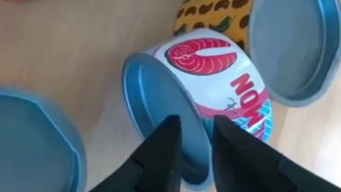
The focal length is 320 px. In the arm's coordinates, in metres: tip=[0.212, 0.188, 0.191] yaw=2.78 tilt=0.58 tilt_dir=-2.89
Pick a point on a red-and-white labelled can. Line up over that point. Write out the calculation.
Red-and-white labelled can: pixel (220, 88)
Going straight down, the gripper lands at: (141, 111)
Error right in the image ≈ 0.012 m
Error up in the image ≈ 0.014 m
Image right, in the arm's axes = (cos(yaw), sin(yaw)) = (cos(2.78), sin(2.78)) = (-0.935, 0.354)
Image up, in the arm's axes = (-sin(yaw), cos(yaw)) = (-0.354, -0.935)
Move = error right × image right + error up × image up = 0.012 × (-0.935, 0.354) + 0.014 × (-0.354, -0.935) = (-0.016, -0.009) m
Target = tip + move = (0.212, 0.188) + (-0.016, -0.009) = (0.196, 0.179) m
Distance to move = √((-0.016)² + (-0.009)²) = 0.018 m
Lined up already (within 0.02 m)? 0.018 < 0.02, so yes
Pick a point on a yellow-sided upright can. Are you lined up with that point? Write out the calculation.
Yellow-sided upright can: pixel (296, 33)
Going straight down, the gripper lands at: (141, 111)
Error right in the image ≈ 0.067 m
Error up in the image ≈ 0.037 m
Image right, in the arm's axes = (cos(yaw), sin(yaw)) = (cos(2.78), sin(2.78)) = (-0.935, 0.354)
Image up, in the arm's axes = (-sin(yaw), cos(yaw)) = (-0.354, -0.935)
Move = error right × image right + error up × image up = 0.067 × (-0.935, 0.354) + 0.037 × (-0.354, -0.935) = (-0.076, -0.011) m
Target = tip + move = (0.212, 0.188) + (-0.076, -0.011) = (0.136, 0.177) m
Distance to move = √((-0.076)² + (-0.011)²) = 0.077 m
Lined up (within 0.02 m)? 0.077 ≥ 0.02, so no
